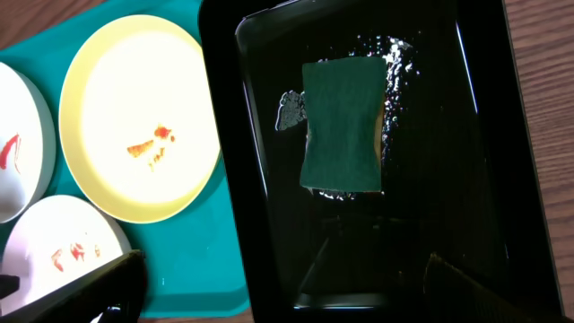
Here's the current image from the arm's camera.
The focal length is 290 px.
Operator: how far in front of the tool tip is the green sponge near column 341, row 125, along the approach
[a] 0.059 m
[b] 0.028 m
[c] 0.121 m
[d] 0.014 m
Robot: [c]
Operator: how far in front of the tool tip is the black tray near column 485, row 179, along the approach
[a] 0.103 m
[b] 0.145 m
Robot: [a]
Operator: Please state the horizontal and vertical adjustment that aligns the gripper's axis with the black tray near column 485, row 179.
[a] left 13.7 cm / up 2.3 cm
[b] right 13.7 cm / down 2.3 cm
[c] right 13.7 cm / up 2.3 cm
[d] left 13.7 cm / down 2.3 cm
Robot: [b]
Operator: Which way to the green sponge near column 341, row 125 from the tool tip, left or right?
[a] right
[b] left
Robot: [a]
